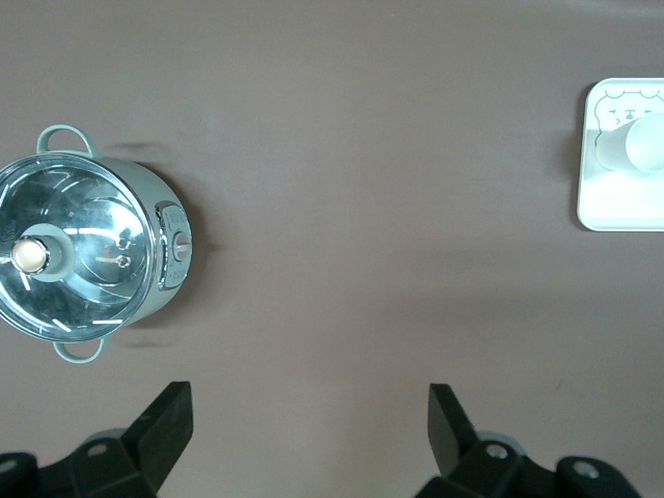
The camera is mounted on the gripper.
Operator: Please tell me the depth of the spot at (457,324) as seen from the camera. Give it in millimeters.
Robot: 636 mm
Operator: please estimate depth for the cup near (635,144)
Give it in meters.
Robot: 0.515 m
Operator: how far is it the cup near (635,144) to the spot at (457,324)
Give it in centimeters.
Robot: 34.1 cm
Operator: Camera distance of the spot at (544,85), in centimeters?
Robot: 59.0 cm
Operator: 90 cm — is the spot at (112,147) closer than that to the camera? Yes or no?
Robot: Yes
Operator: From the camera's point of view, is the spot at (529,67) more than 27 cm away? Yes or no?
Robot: Yes
